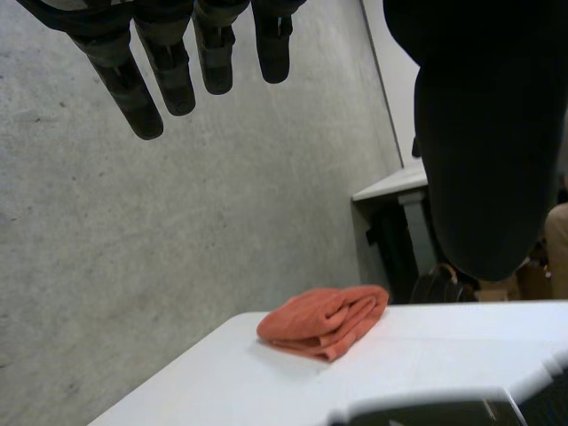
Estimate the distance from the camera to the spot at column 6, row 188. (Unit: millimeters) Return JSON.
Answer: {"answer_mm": 563}
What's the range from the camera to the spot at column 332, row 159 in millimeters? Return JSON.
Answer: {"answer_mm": 1609}
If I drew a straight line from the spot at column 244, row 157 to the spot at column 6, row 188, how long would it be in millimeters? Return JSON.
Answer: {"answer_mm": 650}
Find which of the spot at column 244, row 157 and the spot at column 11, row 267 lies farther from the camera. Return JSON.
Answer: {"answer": "spot at column 244, row 157"}
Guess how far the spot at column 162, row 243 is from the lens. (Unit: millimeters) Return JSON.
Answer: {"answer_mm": 805}
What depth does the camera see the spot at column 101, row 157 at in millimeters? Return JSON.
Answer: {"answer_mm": 715}
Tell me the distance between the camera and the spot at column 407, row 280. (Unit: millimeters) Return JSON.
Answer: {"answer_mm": 1910}
